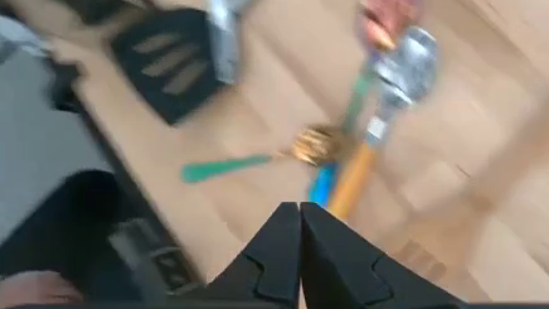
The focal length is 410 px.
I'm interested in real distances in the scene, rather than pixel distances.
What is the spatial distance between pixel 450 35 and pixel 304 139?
14.2 centimetres

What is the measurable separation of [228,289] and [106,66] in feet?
1.455

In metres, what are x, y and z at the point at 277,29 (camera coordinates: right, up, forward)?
(0.003, 0.114, 0.374)

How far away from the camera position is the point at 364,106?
0.344 metres

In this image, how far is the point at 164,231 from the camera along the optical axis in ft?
1.365

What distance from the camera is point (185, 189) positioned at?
1.343ft

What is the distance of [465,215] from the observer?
1.025 ft

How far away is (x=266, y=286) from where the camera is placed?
6.2 centimetres

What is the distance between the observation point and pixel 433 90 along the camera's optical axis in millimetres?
325

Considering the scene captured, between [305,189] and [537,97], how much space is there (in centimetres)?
19.0

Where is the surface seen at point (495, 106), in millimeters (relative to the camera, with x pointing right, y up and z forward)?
(166, 36, 310)

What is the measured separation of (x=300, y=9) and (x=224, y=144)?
0.142 meters

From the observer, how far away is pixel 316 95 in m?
0.360

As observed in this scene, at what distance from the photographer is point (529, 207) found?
11.86 inches

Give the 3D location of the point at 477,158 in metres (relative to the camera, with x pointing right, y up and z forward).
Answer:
(0.154, -0.003, 0.314)

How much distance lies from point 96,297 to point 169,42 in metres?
0.294

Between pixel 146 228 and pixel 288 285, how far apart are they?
0.380 m

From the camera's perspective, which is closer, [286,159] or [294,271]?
[294,271]

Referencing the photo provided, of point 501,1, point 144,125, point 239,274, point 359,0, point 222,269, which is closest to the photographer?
point 239,274

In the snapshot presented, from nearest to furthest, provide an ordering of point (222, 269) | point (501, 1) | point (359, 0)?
1. point (501, 1)
2. point (359, 0)
3. point (222, 269)

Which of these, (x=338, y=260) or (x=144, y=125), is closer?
(x=338, y=260)

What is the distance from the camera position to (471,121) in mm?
316

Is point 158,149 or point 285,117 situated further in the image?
point 158,149
